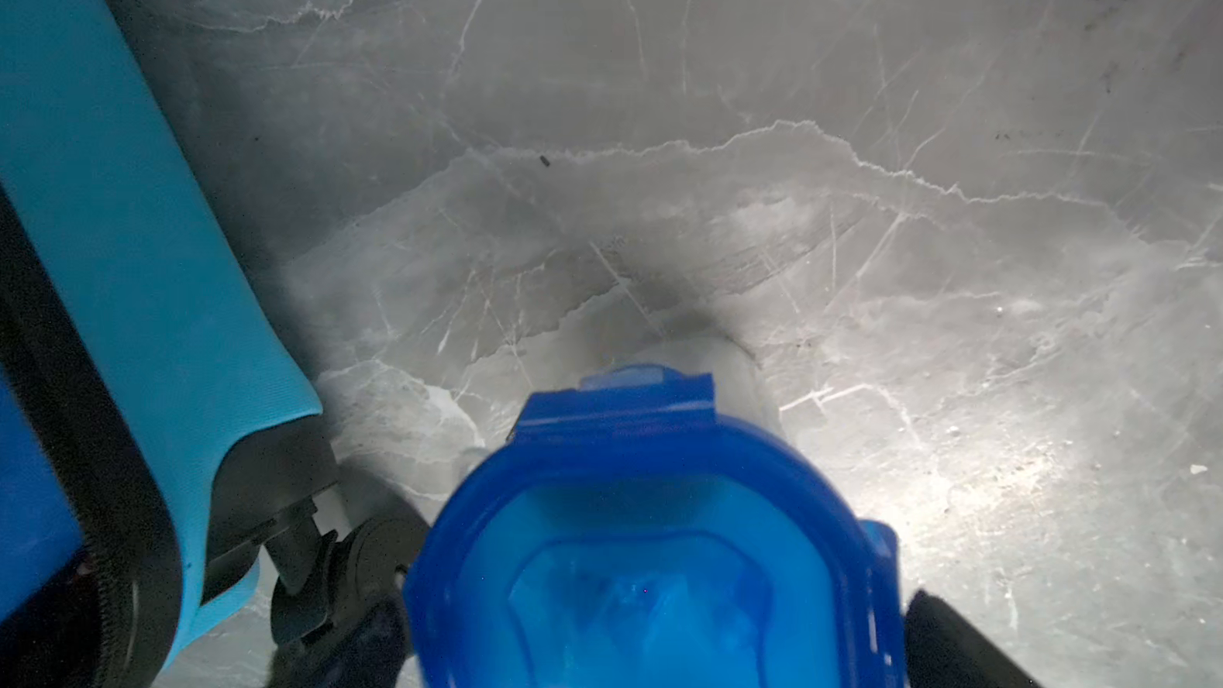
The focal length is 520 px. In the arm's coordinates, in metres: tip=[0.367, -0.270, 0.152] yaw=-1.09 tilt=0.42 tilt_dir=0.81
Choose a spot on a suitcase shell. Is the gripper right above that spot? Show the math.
Suitcase shell: at (104, 184)
Where the gripper would land: (652, 633)
Gap right in the picture ~ -0.198 m
Gap up in the picture ~ 0.092 m
Picture right, in the arm's axes = (cos(yaw), sin(yaw)) = (cos(-1.09), sin(-1.09)) = (0.462, -0.887)
Picture up, in the arm's axes = (-sin(yaw), cos(yaw)) = (0.887, 0.462)
Move = gap right * picture right + gap up * picture up = -0.198 * (0.462, -0.887) + 0.092 * (0.887, 0.462) = (-0.010, 0.218) m
Goal = tip + move = (0.367, -0.270) + (-0.010, 0.218) = (0.357, -0.052) m
Distance to move = sqrt((-0.010)**2 + 0.218**2) = 0.218 m
Lined up (within 0.02 m)? 0.218 >= 0.02, so no
